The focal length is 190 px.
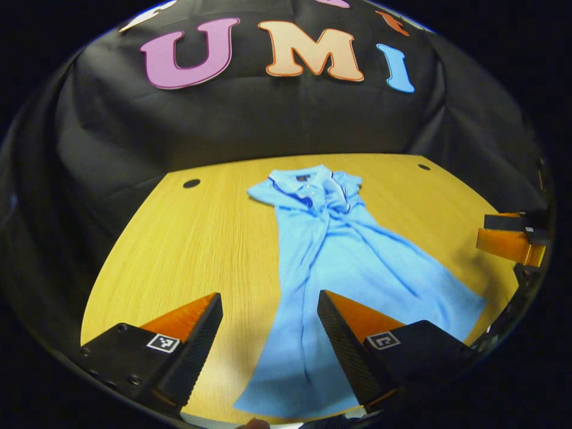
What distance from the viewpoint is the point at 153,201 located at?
1.351ft

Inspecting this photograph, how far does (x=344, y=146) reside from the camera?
2.028 feet

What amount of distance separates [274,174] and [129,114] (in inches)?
20.54

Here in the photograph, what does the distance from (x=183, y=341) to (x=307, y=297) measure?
0.566 ft

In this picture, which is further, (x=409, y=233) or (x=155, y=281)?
(x=409, y=233)

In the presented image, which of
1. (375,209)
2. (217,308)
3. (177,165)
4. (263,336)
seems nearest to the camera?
(217,308)

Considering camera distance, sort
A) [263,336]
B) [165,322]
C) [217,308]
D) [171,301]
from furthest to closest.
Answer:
[171,301] → [263,336] → [217,308] → [165,322]

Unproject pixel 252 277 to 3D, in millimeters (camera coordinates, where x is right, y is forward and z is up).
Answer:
(-44, 239, -96)

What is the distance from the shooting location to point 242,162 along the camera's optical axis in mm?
596

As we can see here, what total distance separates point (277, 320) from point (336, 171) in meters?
0.459

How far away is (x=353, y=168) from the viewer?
531mm

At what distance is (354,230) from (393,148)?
0.598 m

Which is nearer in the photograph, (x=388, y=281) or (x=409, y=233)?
(x=388, y=281)

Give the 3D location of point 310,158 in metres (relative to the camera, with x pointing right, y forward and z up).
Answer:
(0.082, 0.598, 0.207)

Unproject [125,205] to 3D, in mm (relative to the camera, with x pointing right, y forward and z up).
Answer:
(-596, 523, 43)

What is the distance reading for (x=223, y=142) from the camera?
54.1 centimetres

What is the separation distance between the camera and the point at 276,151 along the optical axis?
0.596 metres

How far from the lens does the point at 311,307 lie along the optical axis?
0.650ft

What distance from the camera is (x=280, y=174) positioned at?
1.530 ft

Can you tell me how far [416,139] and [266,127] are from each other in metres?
0.665

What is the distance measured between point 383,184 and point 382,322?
1.458 ft

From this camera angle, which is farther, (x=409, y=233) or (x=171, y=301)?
(x=409, y=233)

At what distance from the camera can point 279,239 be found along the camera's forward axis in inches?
11.47
